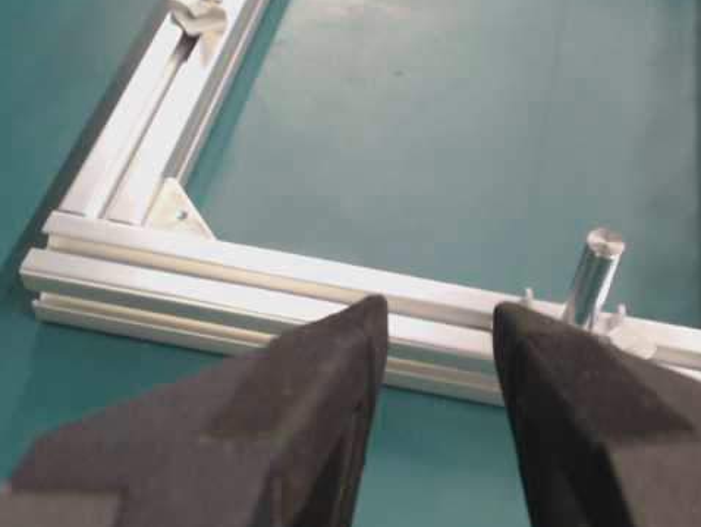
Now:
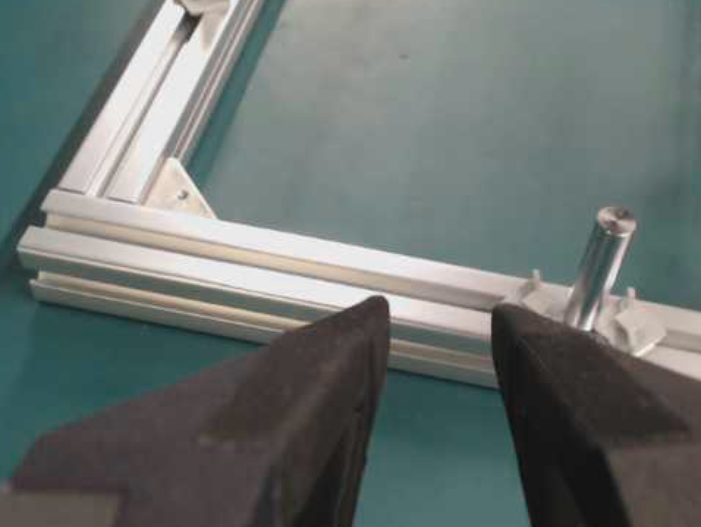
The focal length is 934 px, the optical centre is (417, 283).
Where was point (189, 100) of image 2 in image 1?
[188, 121]
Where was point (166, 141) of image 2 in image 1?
[165, 162]
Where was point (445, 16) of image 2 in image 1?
[439, 33]
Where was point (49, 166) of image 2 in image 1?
[49, 188]
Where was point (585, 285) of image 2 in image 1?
[576, 304]
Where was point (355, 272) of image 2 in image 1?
[355, 292]
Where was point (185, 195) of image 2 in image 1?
[184, 216]
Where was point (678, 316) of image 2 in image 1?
[667, 332]
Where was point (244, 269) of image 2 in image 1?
[242, 289]
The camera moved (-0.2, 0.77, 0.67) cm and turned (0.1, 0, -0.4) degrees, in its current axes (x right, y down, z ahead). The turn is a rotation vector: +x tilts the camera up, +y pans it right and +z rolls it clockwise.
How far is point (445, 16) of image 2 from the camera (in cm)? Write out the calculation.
Match in image 1: (439, 33)
Lens distortion: small
Without the rotation = (439, 33) rotated by (-0.1, 0, 0.4) degrees = (441, 35)
Disparity in y = 35 − 16 = 19 px
Pixels from centre = 35 − 283 = -248 px
Depth = (focal length × move down − pixels from centre × move ahead) / disparity = (934 × 0.77 − (-248) × 0.67) / 19 = (719.18 − (-166.16)) / 19 = 885.34 / 19 = 46.6 cm
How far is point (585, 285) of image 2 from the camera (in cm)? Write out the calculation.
Match in image 1: (576, 304)
Lens distortion: small
Without the rotation = (576, 304) rotated by (-0.1, 0, 0.4) degrees = (576, 307)
Disparity in y = 307 − 285 = 22 px
Pixels from centre = 307 − 283 = 24 px
Depth = (focal length × move down − pixels from centre × move ahead) / disparity = (934 × 0.77 − 24 × 0.67) / 22 = (719.18 − 16.08) / 22 = 703.1 / 22 = 32.0 cm
